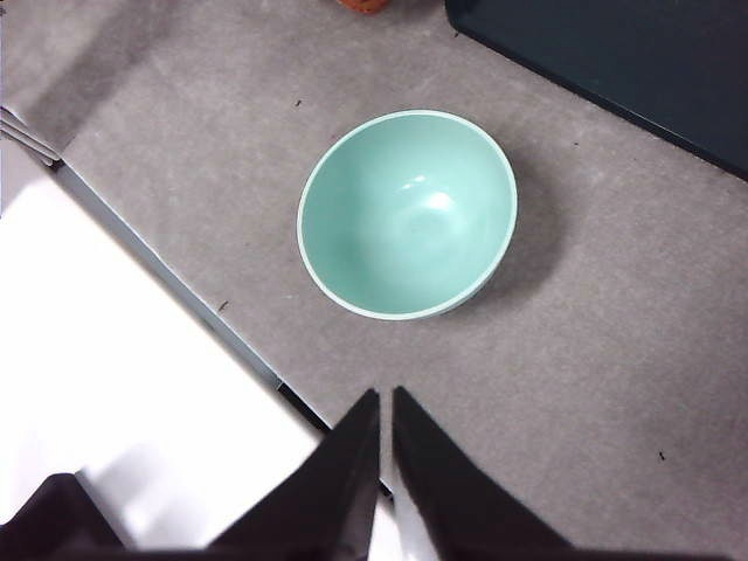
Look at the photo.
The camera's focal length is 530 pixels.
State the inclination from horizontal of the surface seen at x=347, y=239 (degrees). 57 degrees
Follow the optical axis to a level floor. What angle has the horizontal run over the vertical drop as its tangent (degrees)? 24 degrees
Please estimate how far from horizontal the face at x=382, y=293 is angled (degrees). 51 degrees
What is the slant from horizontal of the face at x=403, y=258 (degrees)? 7 degrees
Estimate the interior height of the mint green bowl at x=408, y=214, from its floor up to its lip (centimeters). 5 cm
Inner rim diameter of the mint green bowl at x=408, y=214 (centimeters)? 11 cm
